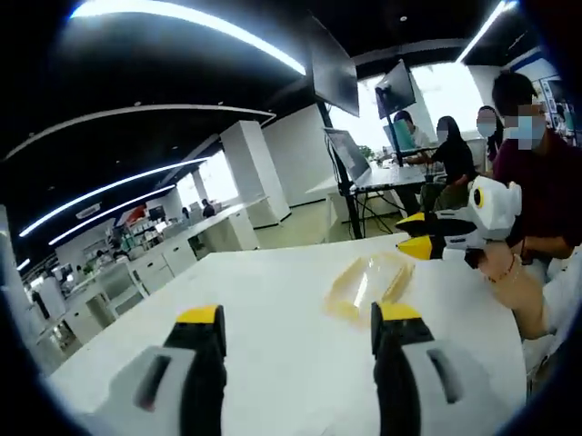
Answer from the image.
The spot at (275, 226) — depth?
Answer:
It's roughly 4.13 meters from the lens.
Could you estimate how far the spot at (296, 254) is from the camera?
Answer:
The depth is 0.65 meters.
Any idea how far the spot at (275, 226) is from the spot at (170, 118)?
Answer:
They're about 3.05 meters apart.
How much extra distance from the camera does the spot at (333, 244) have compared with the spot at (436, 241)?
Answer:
Around 0.43 meters deeper.
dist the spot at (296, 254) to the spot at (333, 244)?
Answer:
It comes to 0.13 meters.
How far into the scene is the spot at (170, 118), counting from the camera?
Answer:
Its depth is about 2.41 meters.
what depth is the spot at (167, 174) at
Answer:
Its depth is about 4.65 meters.
